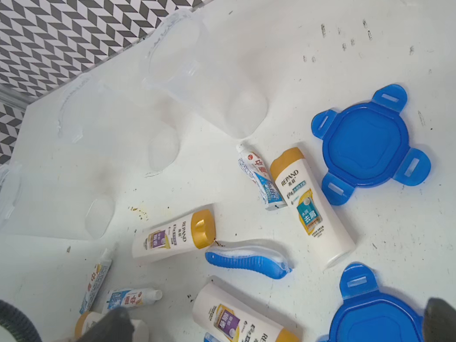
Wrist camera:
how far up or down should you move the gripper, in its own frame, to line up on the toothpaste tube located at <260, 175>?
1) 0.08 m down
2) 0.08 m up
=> 1)
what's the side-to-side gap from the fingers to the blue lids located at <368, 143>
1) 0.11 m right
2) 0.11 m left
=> 1)
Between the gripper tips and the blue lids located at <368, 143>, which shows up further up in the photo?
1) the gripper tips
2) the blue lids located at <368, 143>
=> 2)
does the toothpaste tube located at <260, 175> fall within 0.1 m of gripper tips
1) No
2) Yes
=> 1)
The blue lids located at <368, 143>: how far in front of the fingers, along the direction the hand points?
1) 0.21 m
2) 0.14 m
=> 1)
